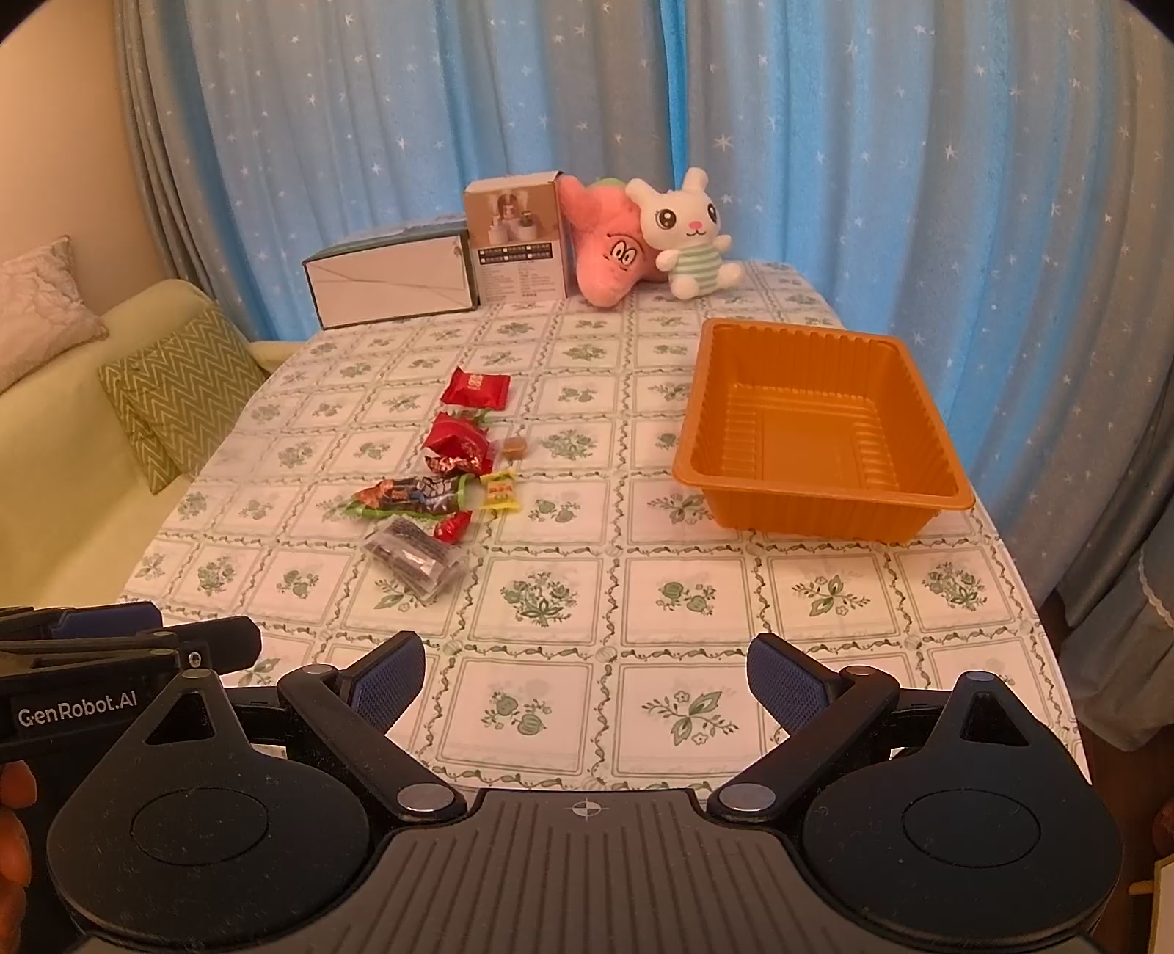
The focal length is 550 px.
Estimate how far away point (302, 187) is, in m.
1.066
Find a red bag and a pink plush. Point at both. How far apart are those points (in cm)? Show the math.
Red bag: pixel (467, 389), depth ~ 55.3 cm
Pink plush: pixel (613, 256), depth ~ 71.6 cm
Difference across the image ~ 28.2 cm
Depth difference = 71.6 - 55.3 = 16.3 cm
Total distance = sqrt(difference across the image**2 + depth difference**2) = sqrt(28.2**2 + 16.3**2) = 32.6 cm
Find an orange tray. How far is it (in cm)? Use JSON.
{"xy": [813, 432], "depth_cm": 48.1}
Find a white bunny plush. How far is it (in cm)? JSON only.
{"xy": [679, 223], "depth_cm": 66.4}
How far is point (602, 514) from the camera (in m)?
0.426
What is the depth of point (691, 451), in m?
0.374
